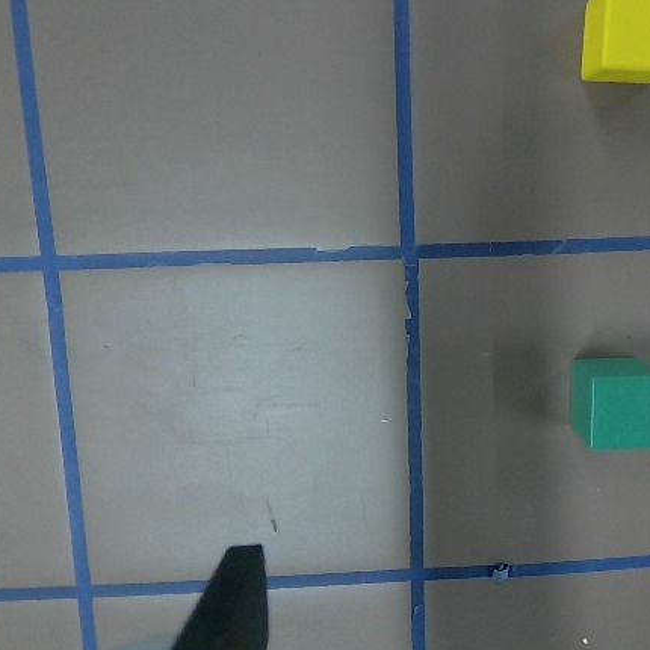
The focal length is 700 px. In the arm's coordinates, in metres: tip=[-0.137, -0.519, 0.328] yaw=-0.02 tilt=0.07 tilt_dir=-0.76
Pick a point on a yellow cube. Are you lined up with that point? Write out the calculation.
Yellow cube: pixel (635, 21)
Where the gripper would land: (412, 314)
Gap right in the picture ≈ 0.132 m
Gap up in the picture ≈ 0.184 m
Picture right, in the arm's axes = (cos(yaw), sin(yaw)) = (cos(-0.02), sin(-0.02)) = (1.000, -0.020)
Picture up, in the arm's axes = (-sin(yaw), cos(yaw)) = (0.020, 1.000)
Move = gap right * picture right + gap up * picture up = 0.132 * (1.000, -0.020) + 0.184 * (0.020, 1.000) = (0.136, 0.181) m
New position = tip + move = (-0.137, -0.519) + (0.136, 0.181) = (-0.001, -0.338) m
Distance to move = sqrt(0.136^2 + 0.181^2) = 0.226 m
Lined up (within 0.02 m)? 0.226 >= 0.02, so no
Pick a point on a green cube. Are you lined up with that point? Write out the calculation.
Green cube: pixel (615, 392)
Where the gripper would land: (412, 314)
Gap right in the picture ≈ 0.131 m
Gap up in the picture ≈ -0.046 m
Picture right, in the arm's axes = (cos(yaw), sin(yaw)) = (cos(-0.02), sin(-0.02)) = (1.000, -0.020)
Picture up, in the arm's axes = (-sin(yaw), cos(yaw)) = (0.020, 1.000)
Move = gap right * picture right + gap up * picture up = 0.131 * (1.000, -0.020) + (-0.046) * (0.020, 1.000) = (0.130, -0.049) m
New position = tip + move = (-0.137, -0.519) + (0.130, -0.049) = (-0.007, -0.568) m
Distance to move = sqrt(0.130^2 + (-0.049)^2) = 0.139 m
Lined up (within 0.02 m)? 0.139 >= 0.02, so no
